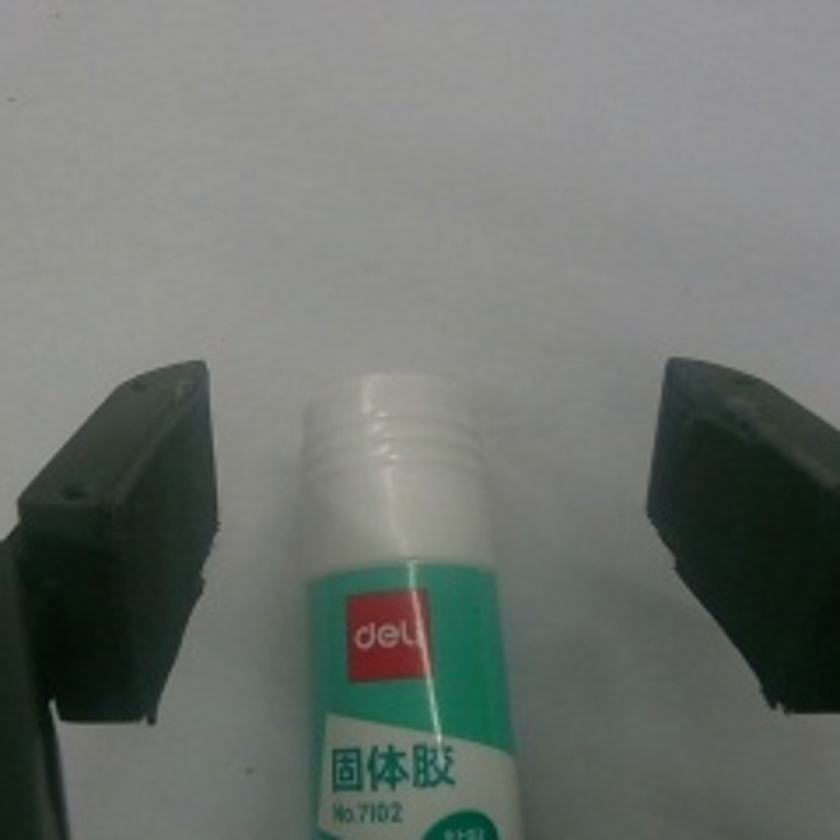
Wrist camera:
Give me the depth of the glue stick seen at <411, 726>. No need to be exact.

Roughly 3 in.

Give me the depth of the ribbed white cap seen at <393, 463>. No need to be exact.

Roughly 4 in.

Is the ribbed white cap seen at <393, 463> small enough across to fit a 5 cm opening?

Yep

